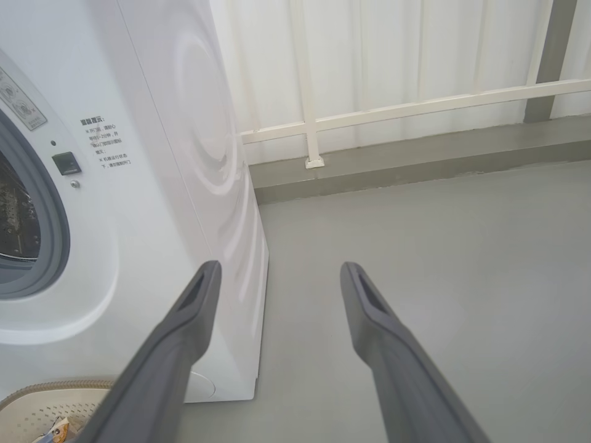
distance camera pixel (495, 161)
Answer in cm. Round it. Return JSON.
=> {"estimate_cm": 112}
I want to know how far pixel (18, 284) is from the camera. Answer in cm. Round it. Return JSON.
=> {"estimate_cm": 38}
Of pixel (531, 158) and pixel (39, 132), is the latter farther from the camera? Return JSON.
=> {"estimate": false}
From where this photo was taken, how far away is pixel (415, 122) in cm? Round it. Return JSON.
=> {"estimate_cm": 133}
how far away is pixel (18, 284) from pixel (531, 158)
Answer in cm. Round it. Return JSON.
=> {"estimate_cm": 144}
